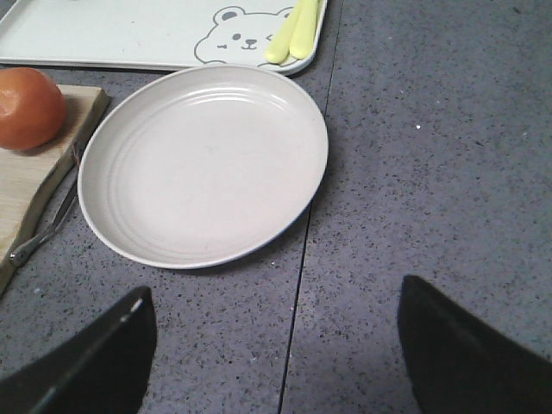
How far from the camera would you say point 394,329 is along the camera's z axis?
25.6cm

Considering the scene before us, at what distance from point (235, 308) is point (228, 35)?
28.8cm

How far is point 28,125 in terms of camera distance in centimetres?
34.5

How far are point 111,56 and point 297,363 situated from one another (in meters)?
0.36

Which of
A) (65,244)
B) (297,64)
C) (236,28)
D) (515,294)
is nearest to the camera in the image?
(515,294)

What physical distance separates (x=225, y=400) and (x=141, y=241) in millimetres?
127

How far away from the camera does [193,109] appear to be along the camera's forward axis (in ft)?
1.26

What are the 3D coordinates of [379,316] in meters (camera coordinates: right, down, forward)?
(0.062, 0.073, 0.262)

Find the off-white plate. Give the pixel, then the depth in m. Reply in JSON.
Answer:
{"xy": [203, 164], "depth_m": 0.349}

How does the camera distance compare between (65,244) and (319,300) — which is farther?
(65,244)

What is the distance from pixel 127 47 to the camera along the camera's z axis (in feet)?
1.48

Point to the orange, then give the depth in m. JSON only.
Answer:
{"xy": [28, 108], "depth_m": 0.343}

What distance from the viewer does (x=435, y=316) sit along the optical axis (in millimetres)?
93

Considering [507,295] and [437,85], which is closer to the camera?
[507,295]

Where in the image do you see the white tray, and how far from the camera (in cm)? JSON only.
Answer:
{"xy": [112, 33], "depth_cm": 46.8}

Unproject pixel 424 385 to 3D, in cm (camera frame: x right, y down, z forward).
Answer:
(3.4, 4.4, 10.1)

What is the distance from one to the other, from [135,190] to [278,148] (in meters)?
0.12

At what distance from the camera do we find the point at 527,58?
362mm

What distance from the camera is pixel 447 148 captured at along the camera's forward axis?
0.32 metres

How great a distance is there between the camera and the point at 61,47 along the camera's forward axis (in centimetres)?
46.8
